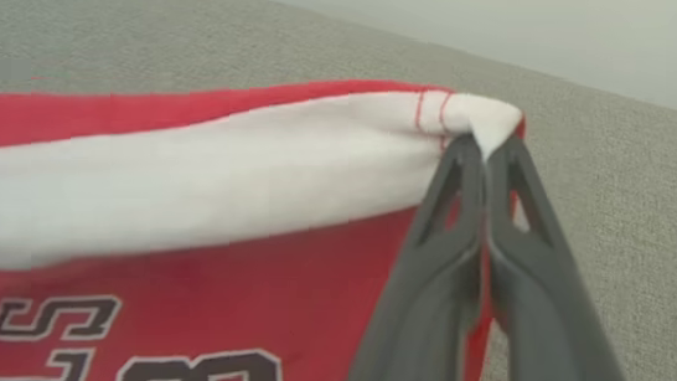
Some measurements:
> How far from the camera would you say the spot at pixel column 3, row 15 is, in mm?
432 mm from the camera.
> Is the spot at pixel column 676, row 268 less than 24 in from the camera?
yes
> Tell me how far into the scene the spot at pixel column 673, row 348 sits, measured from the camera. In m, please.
Close to 0.216 m.
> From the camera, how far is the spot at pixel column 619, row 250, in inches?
The camera is 10.0 in from the spot at pixel column 619, row 250.
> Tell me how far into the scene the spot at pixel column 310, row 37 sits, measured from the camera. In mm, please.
412 mm or so.
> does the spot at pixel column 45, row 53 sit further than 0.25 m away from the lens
yes
